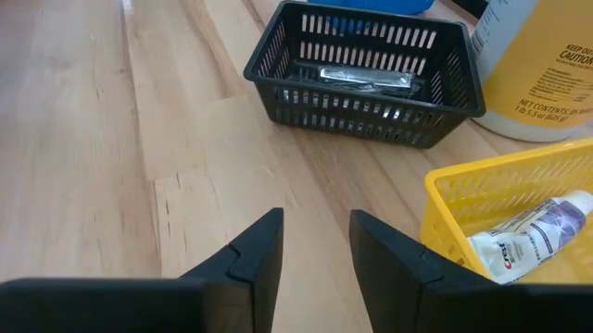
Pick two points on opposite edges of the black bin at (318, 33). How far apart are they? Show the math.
Actual size ≈ 15.4 cm
Edges: (250, 59), (480, 90)
Size in the image = √((480 − 250)² + (90 − 59)²) = 232 px
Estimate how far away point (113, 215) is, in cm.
19.7
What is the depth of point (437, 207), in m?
0.141
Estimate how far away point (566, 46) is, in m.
0.181
